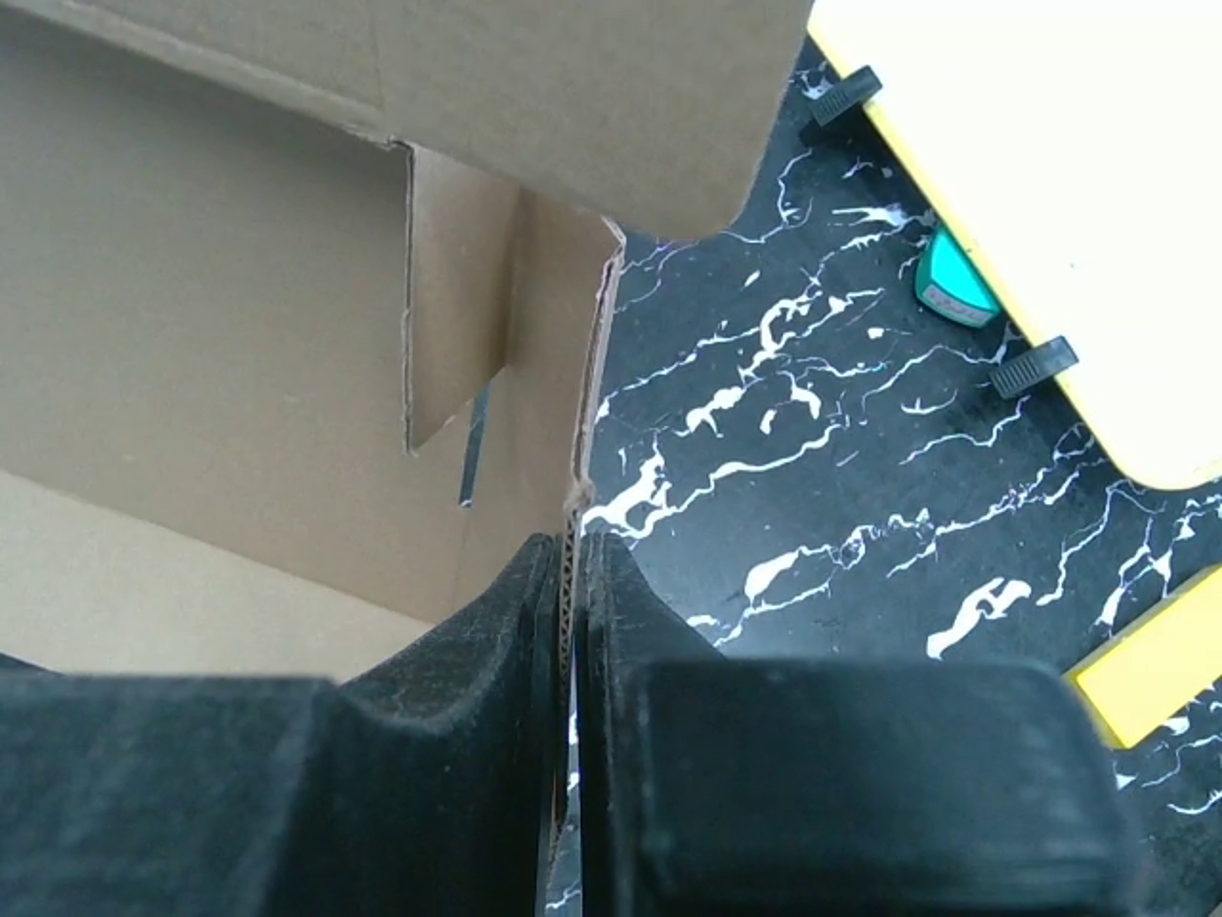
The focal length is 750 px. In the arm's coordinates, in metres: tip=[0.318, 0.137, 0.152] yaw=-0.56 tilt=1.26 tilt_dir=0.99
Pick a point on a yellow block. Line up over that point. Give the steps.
Yellow block: pixel (1165, 658)
Spot straight below the gripper: (571, 550)
Gap right in the image ≈ 0.227 m
Gap up in the image ≈ -0.006 m
Image right, in the arm's axes = (cos(yaw), sin(yaw)) = (cos(-0.56), sin(-0.56)) = (0.847, -0.531)
Image up, in the arm's axes = (-sin(yaw), cos(yaw)) = (0.531, 0.847)
Move = gap right × image right + gap up × image up = 0.227 × (0.847, -0.531) + (-0.006) × (0.531, 0.847) = (0.189, -0.126) m
Goal = tip + move = (0.318, 0.137) + (0.189, -0.126) = (0.507, 0.011) m
Length of the move = √(0.189² + (-0.126)²) = 0.227 m
Lined up already (within 0.02 m)? 0.227 ≥ 0.02, so no
